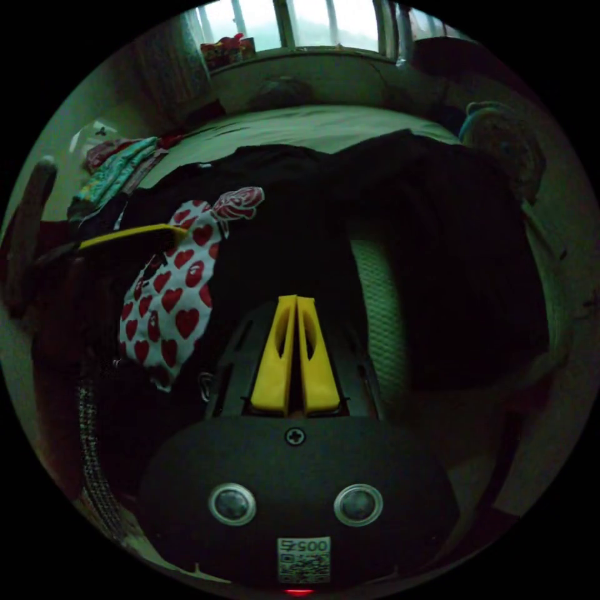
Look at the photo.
Tell me how far into the scene the surface at column 429, row 374 sits, measured from the camera. Use mm. Answer in JSON.
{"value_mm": 133}
Which one's nearer, the surface at column 435, row 180 or the surface at column 229, row 180? Answer in JSON.
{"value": "surface at column 435, row 180"}
Along the viewing direction, how far away is the surface at column 429, row 352? Use mm. Answer in JSON.
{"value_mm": 133}
Am I right that the surface at column 326, row 426 is closer to the camera than the surface at column 237, row 194, or not? Answer in JSON.
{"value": true}
